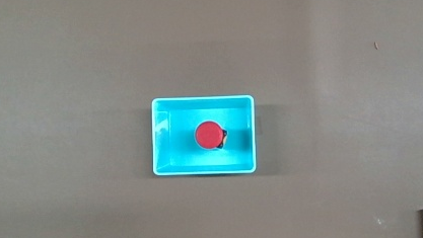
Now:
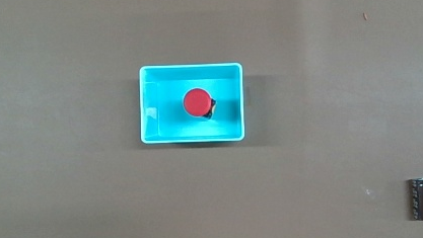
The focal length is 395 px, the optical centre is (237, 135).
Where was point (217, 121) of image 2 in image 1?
[229, 150]
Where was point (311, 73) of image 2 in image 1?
[322, 102]
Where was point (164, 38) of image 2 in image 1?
[176, 68]
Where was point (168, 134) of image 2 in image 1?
[180, 163]
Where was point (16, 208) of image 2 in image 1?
[29, 236]
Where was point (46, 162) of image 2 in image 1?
[59, 191]
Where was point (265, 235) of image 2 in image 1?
out of view
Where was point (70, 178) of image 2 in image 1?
[82, 207]
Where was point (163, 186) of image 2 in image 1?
[175, 215]
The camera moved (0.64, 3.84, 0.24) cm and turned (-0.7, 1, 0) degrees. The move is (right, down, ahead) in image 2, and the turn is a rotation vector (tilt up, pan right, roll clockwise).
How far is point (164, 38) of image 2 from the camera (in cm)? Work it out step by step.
Same point in image 1: (176, 68)
Lens distortion: small
Corrected for the turn = (176, 68) rotated by (0.7, -1, 0) degrees = (169, 63)
Shift in y = 63 - 38 = 25 px
Pixels from centre = 63 - 135 = -72 px
Depth = (focal length × move down - pixels from centre × move ahead) / shift = (395 × 3.84 - (-72) × 0.24) / 25 = (1516.8 - (-17.28)) / 25 = 1534.08 / 25 = 61.4 cm
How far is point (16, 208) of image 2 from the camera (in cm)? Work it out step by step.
Same point in image 1: (29, 236)
Lens distortion: small
Corrected for the turn = (29, 236) rotated by (0.7, -1, 0) degrees = (21, 232)
Shift in y = 232 - 208 = 24 px
Pixels from centre = 232 - 135 = 97 px
Depth = (focal length × move down - pixels from centre × move ahead) / shift = (395 × 3.84 - 97 × 0.24) / 24 = (1516.8 - 23.28) / 24 = 1493.52 / 24 = 62.2 cm
